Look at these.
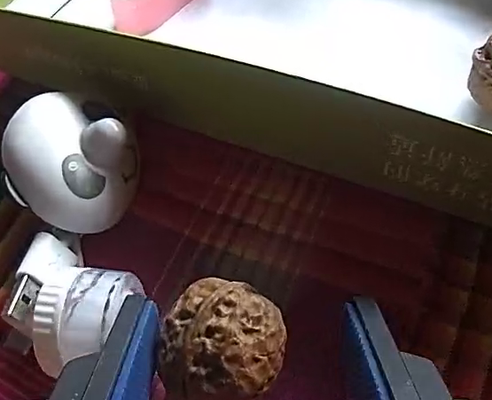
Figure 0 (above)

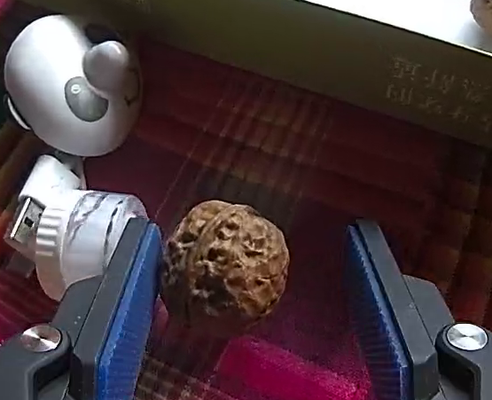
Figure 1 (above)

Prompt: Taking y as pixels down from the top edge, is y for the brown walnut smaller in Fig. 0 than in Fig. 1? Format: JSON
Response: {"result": "no"}

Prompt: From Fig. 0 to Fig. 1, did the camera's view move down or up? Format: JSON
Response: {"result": "down"}

